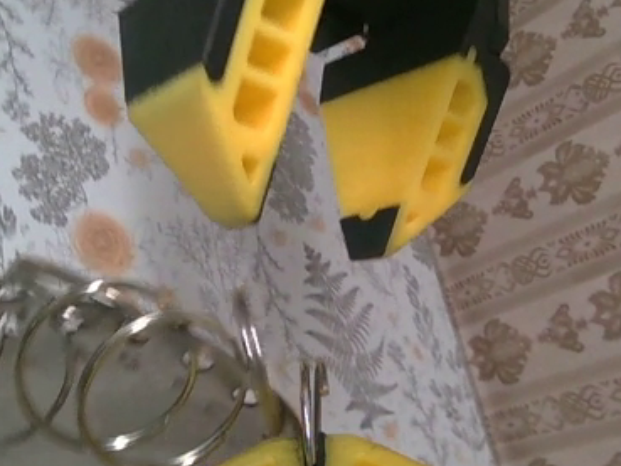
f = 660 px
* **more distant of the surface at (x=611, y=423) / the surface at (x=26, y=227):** surface at (x=611, y=423)
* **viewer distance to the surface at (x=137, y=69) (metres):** 0.163
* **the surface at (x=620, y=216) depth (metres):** 0.621
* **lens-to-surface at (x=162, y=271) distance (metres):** 0.433
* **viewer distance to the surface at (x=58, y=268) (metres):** 0.380
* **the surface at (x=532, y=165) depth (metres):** 0.687
